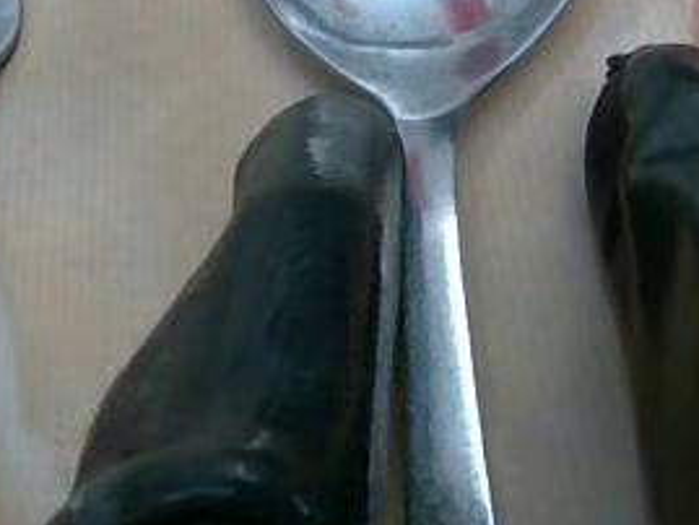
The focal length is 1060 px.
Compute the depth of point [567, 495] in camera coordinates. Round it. Approximately 9 centimetres
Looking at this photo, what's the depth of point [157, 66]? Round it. Approximately 11 centimetres
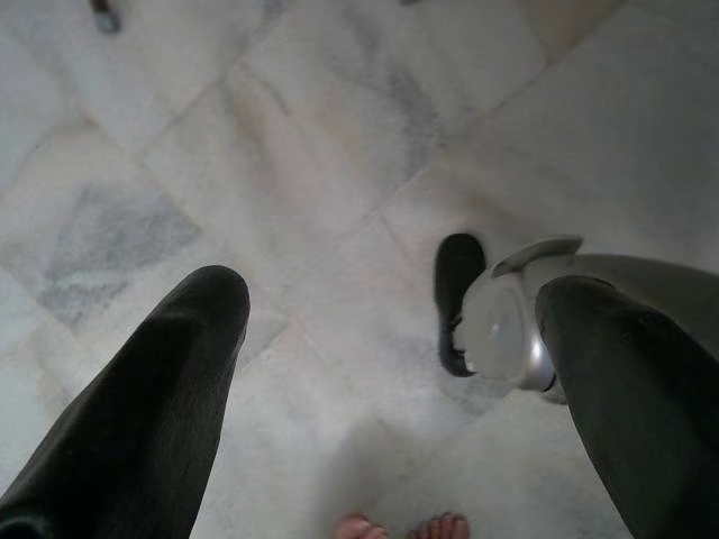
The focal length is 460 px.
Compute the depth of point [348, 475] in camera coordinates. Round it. Approximately 64 centimetres
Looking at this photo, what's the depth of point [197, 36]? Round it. Approximately 59 centimetres
